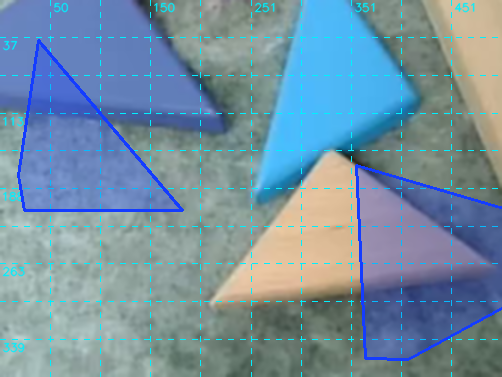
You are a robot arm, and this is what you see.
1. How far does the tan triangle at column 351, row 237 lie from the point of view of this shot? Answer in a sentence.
The tan triangle at column 351, row 237 sits about 5.7 inches away.
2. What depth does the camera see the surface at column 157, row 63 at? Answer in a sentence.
It's about 6.3 inches away.
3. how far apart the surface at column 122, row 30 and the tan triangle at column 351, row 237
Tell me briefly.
~2.3 inches
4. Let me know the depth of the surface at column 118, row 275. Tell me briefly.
6.2 inches.
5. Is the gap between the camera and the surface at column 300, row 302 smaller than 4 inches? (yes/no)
no
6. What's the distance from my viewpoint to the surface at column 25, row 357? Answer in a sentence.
The camera is 6.1 inches from the surface at column 25, row 357.
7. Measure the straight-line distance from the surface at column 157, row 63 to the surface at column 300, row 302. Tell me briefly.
Roughly 2.0 inches.
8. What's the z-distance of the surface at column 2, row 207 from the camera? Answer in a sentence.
It's 6.5 inches away.
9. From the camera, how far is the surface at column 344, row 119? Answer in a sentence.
It's roughly 6.0 inches from the lens.
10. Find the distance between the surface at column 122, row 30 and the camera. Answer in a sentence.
The camera is 6.5 inches from the surface at column 122, row 30.
